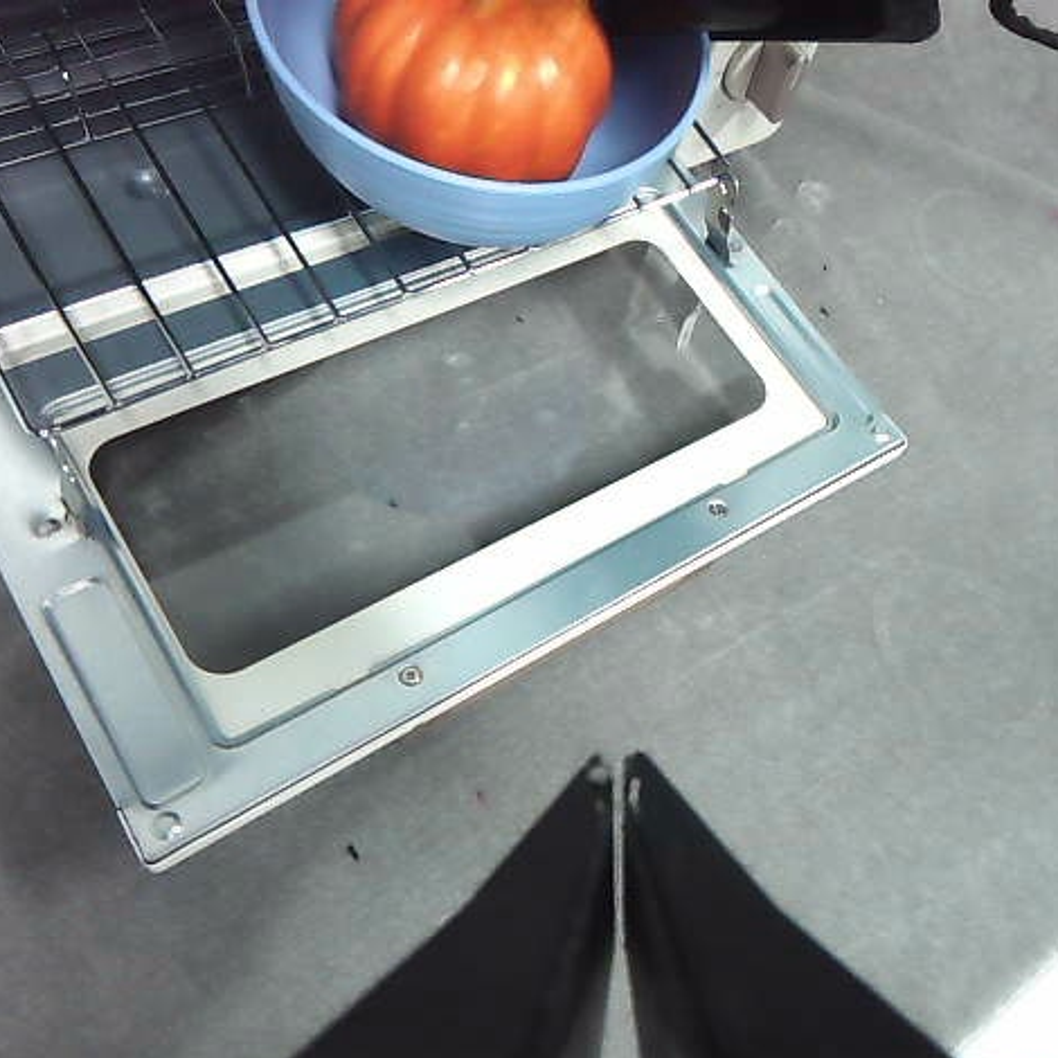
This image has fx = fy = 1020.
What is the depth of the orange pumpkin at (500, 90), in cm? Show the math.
Real span ~ 7.8 cm
Endpoints: (341, 90), (608, 90)
Span in the image = 608 - 341 = 267 px
Distance = focal length * real span / span in the image = 1020 * 7.8 / 267 = 29.8 cm
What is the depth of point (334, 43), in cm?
30.0
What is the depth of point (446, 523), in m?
0.38
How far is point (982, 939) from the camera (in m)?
0.36
